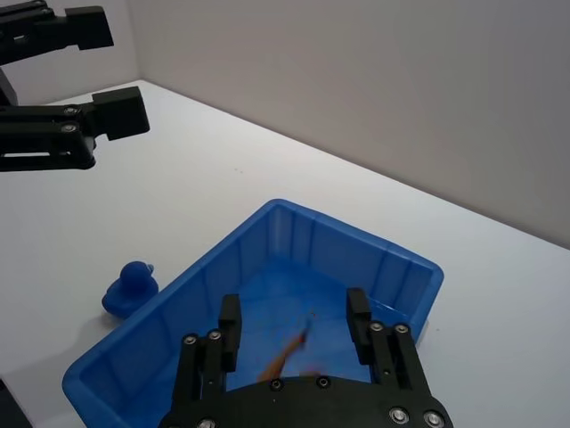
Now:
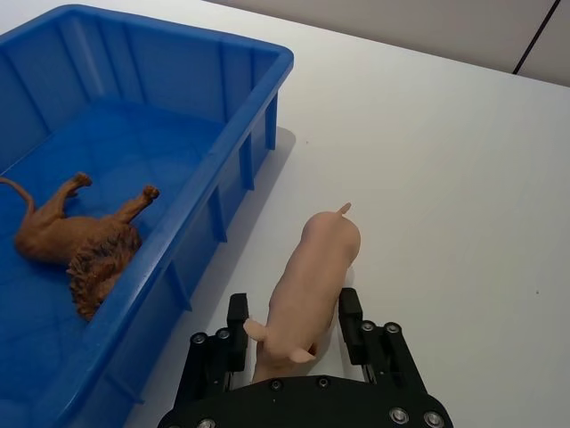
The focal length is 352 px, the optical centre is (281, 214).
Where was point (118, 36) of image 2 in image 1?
[306, 225]
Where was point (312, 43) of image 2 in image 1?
[442, 218]
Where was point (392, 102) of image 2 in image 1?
[517, 298]
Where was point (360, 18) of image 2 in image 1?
[488, 202]
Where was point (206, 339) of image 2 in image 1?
on the gripper
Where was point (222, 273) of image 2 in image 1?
out of view
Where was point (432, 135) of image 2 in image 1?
[558, 343]
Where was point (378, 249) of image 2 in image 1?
out of view
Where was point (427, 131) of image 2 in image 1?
[553, 337]
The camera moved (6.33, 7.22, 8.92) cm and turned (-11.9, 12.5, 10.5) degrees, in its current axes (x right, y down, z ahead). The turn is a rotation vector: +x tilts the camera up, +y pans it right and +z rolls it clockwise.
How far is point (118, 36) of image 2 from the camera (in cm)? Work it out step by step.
In image 1: (306, 225)
Lens distortion: small
Corrected for the turn = (306, 225) rotated by (11.9, -12.5, -10.5) degrees = (223, 153)
Disparity in y = 153 - 36 = 117 px
Pixels from centre = 153 - 214 = -61 px
Depth = (focal length * move down - pixels from centre * move ahead) / disparity = (352 * 7.22 - (-61) * 8.92) / 117 = (2541.44 - (-544.12)) / 117 = 3085.56 / 117 = 26.4 cm
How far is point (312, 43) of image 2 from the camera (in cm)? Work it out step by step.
In image 1: (442, 218)
Lens distortion: small
Corrected for the turn = (442, 218) rotated by (11.9, -12.5, -10.5) degrees = (351, 125)
Disparity in y = 125 - 43 = 82 px
Pixels from centre = 125 - 214 = -89 px
Depth = (focal length * move down - pixels from centre * move ahead) / disparity = (352 * 7.22 - (-89) * 8.92) / 82 = (2541.44 - (-793.88)) / 82 = 3335.32 / 82 = 40.7 cm
